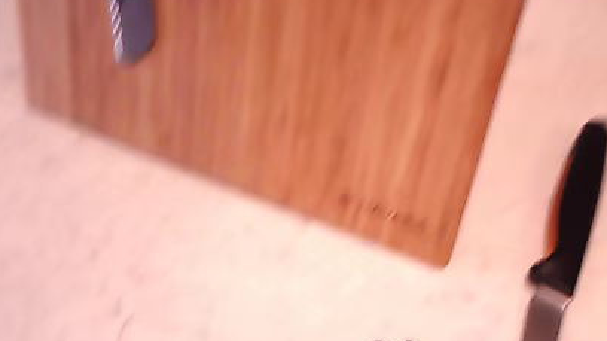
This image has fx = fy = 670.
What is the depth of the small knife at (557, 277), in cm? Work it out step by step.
Physical size ~ 2.4 cm
Edges: (530, 269), (576, 284)
Size in pixels = sqrt((576 - 530)**2 + (284 - 269)**2) = 48 px
Depth = focal length * physical size / size in pixels = 670 * 2.4 / 48 = 33.5 cm
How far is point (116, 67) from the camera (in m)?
0.37
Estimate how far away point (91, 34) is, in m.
0.37
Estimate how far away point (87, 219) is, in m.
0.37
